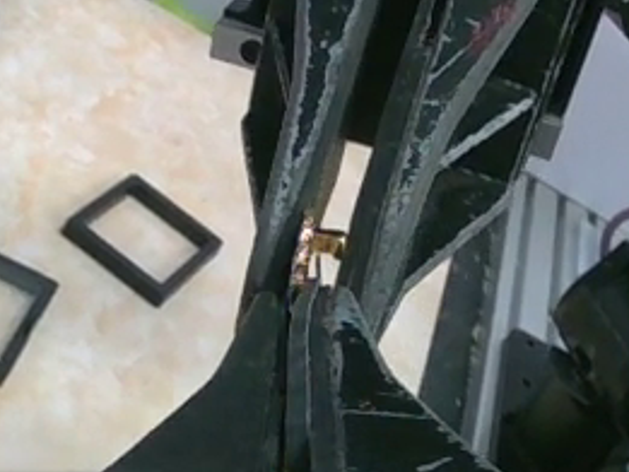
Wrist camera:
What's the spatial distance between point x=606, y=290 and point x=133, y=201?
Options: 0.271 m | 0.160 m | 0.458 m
0.271 m
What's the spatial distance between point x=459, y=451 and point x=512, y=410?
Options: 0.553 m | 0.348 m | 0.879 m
0.553 m
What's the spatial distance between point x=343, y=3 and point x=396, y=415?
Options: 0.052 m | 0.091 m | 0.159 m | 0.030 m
0.091 m
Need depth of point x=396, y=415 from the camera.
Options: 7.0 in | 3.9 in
3.9 in
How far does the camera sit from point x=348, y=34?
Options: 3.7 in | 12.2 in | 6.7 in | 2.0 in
6.7 in
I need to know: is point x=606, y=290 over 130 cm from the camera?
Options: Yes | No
No
